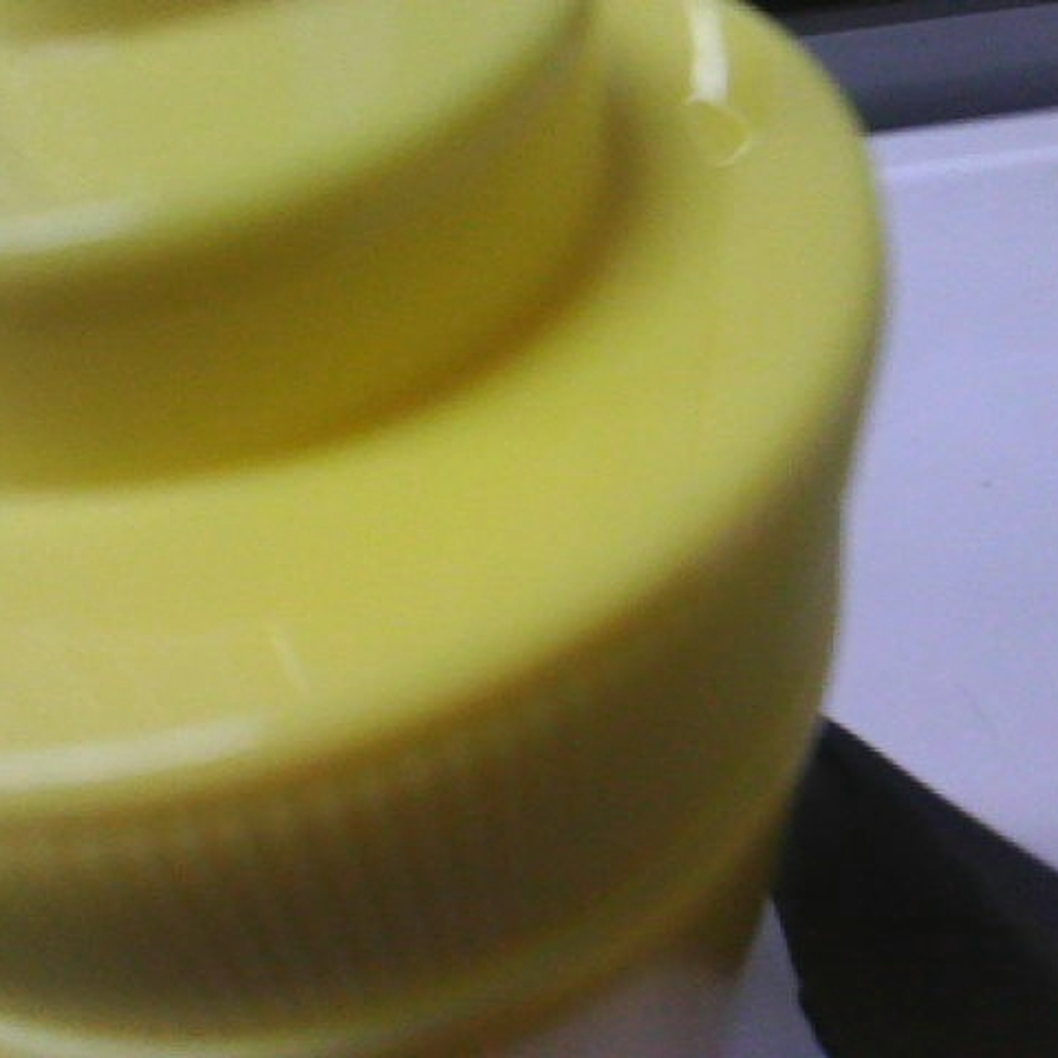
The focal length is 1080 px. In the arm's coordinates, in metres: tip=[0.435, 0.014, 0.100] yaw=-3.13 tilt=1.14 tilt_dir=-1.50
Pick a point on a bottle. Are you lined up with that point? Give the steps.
Bottle: at (281, 428)
Going straight down, the gripper lands at: (503, 1053)
Offset right in the picture ≈ -0.036 m
Offset up in the picture ≈ 0.112 m
Picture right, in the arm's axes = (cos(yaw), sin(yaw)) = (cos(-3.13), sin(-3.13)) = (-1.000, -0.012)
Picture up, in the arm's axes = (-sin(yaw), cos(yaw)) = (0.012, -1.000)
Move = offset right × picture right + offset up × picture up = -0.036 × (-1.000, -0.012) + 0.112 × (0.012, -1.000) = (0.037, -0.112) m
Goal = tip + move = (0.435, 0.014) + (0.037, -0.112) = (0.472, -0.098) m
Distance to move = √(0.037² + (-0.112)²) = 0.118 m
Lined up (within 0.02 m)? 0.118 ≥ 0.02, so no
